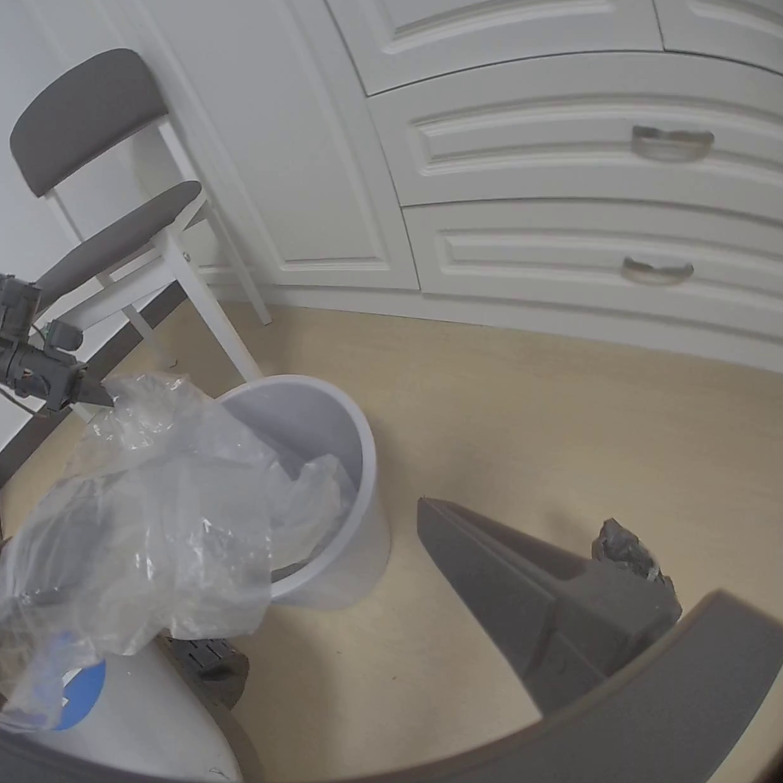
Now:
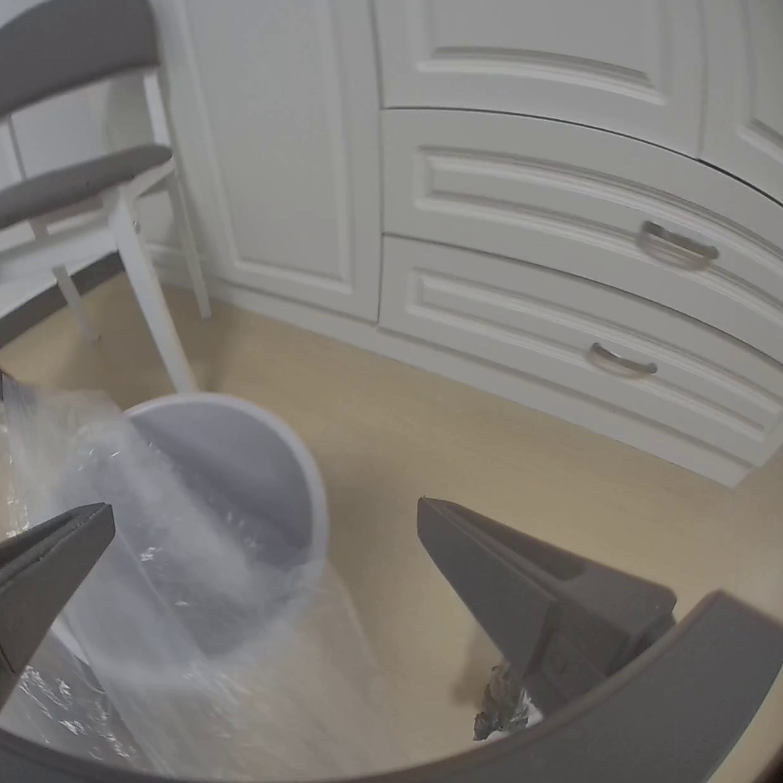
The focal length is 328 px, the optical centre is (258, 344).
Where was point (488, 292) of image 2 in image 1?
[512, 236]
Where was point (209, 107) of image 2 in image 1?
[221, 137]
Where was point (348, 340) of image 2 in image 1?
[400, 313]
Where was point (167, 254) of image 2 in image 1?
[220, 274]
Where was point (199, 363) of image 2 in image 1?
[267, 365]
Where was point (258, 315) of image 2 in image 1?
[313, 309]
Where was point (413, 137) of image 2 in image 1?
[400, 114]
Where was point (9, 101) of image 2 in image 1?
[49, 175]
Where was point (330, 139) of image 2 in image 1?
[331, 137]
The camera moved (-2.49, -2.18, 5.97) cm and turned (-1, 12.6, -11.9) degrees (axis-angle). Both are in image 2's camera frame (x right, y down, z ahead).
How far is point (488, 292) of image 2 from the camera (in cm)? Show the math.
Same point in image 1: (512, 236)
Lens distortion: too large to triangulate
Depth: about 41.8 cm
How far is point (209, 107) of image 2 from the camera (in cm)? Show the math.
Same point in image 1: (221, 137)
Lens distortion: too large to triangulate
Depth: about 52.9 cm
